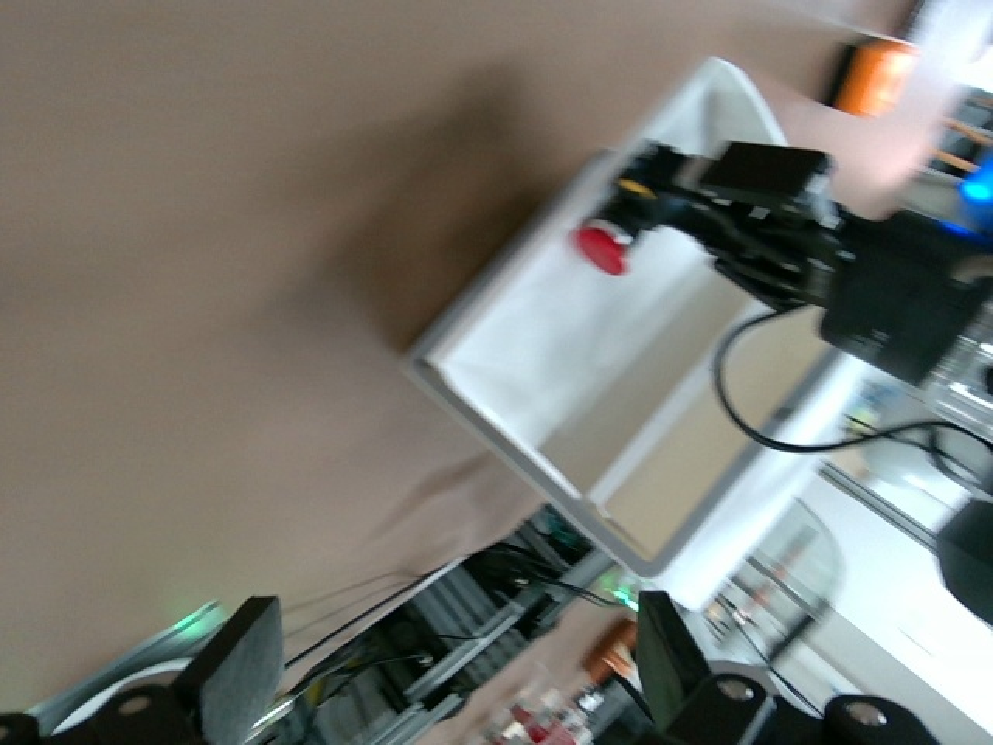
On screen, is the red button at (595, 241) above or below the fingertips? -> above
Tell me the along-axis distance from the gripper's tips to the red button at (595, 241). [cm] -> 21.9
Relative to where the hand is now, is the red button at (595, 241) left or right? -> right
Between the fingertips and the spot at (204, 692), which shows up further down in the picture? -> the spot at (204, 692)
